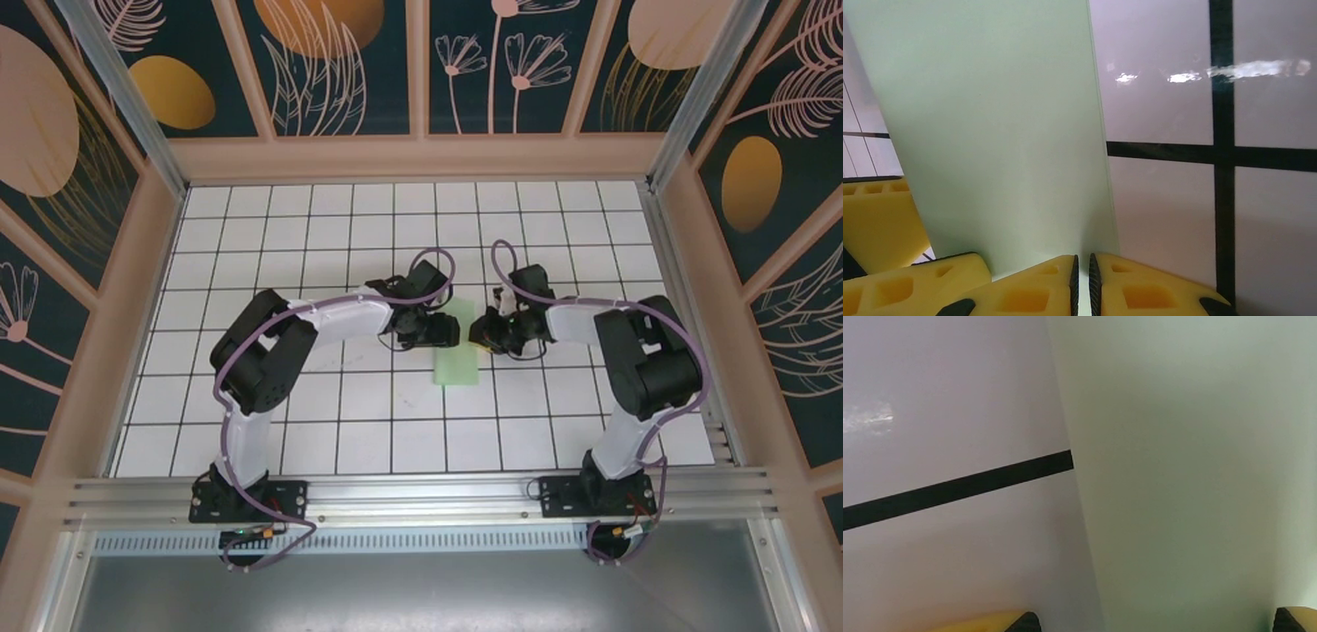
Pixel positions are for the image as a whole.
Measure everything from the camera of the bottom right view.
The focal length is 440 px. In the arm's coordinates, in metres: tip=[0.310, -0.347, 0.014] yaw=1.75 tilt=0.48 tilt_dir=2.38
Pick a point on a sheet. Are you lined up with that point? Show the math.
Sheet: at (1217, 418)
Where the gripper would land: (1151, 624)
Error right in the image ≈ 0.014 m
Error up in the image ≈ 0.044 m
Image right, in the arm's axes = (cos(yaw), sin(yaw)) = (cos(1.75), sin(1.75)) = (-0.178, 0.984)
Image up, in the arm's axes = (-sin(yaw), cos(yaw)) = (-0.984, -0.178)
Move = error right × image right + error up × image up = 0.014 × (-0.178, 0.984) + 0.044 × (-0.984, -0.178) = (-0.046, 0.006) m
Goal = tip + move = (0.310, -0.347) + (-0.046, 0.006) = (0.264, -0.341) m
Length of the move = √((-0.046)² + 0.006²) = 0.046 m
Lined up (within 0.02 m)? 0.046 ≥ 0.02, so no
